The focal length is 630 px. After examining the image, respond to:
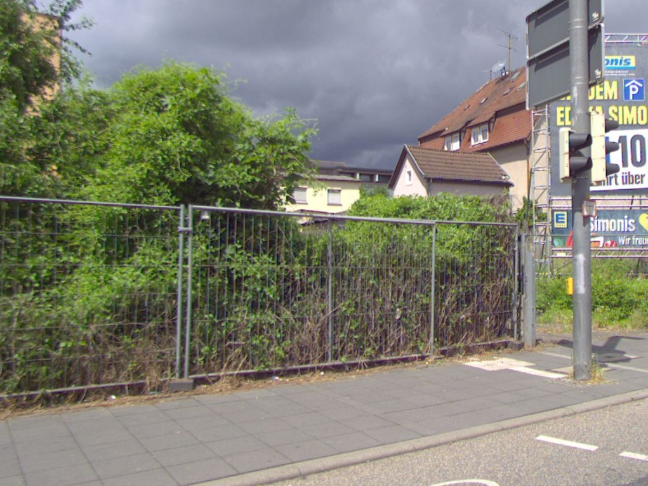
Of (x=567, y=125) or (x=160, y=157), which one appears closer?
(x=567, y=125)

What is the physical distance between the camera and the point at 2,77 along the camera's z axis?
8.34 metres

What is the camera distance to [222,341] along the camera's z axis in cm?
794

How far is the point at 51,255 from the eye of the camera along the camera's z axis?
29.5 feet

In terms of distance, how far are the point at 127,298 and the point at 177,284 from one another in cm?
52

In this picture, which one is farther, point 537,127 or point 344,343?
point 537,127

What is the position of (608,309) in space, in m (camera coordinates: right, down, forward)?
(6.28, 1.42, 13.18)

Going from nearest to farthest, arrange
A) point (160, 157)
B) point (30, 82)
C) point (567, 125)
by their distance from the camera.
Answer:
point (567, 125) < point (160, 157) < point (30, 82)

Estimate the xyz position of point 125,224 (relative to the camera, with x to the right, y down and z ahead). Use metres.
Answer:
(-2.35, -0.21, 8.10)

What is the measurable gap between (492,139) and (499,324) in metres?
30.1

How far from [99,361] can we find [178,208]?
202cm

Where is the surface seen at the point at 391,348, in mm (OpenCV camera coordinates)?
(914, 1370, 8483)

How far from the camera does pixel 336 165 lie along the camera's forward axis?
223 feet

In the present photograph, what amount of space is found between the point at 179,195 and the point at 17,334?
2.36m

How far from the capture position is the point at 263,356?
24.9 feet

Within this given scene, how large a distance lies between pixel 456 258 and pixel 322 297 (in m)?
2.36

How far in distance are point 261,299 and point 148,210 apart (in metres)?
1.65

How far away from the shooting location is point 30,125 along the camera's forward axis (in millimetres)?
8395

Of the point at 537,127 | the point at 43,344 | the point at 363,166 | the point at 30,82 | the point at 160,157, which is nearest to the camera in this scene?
the point at 43,344

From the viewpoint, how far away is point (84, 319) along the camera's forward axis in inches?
269

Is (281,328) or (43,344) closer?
(43,344)

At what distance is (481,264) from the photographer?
9477 millimetres

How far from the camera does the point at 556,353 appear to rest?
9.12 m
